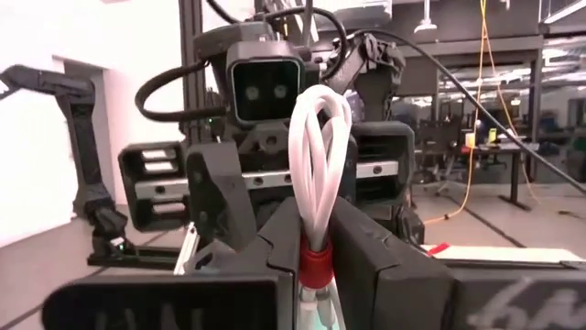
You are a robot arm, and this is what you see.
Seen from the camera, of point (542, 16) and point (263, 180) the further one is point (542, 16).
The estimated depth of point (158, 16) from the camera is 3.45 m.
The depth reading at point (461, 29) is 3.69 m.
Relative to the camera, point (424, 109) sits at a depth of 3.86 m.
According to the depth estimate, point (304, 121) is 0.09 m from the camera.
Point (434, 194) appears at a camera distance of 3.89 m.
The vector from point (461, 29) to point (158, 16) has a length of 3.70 m.
